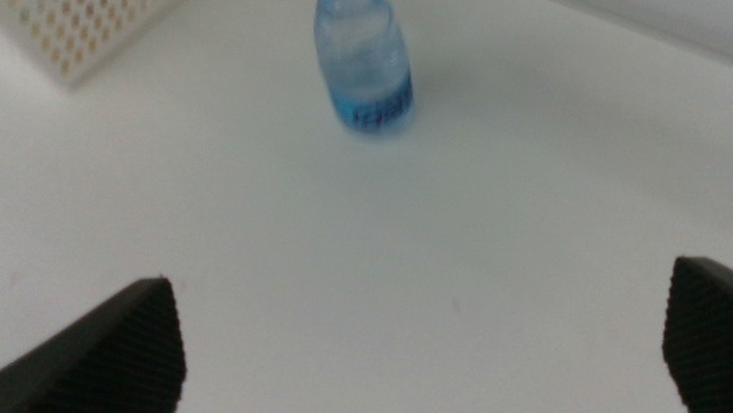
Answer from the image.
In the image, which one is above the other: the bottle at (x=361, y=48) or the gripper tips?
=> the bottle at (x=361, y=48)
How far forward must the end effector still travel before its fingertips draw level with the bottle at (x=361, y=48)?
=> about 316 mm
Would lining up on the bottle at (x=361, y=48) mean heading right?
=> no
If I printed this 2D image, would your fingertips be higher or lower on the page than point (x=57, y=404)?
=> higher
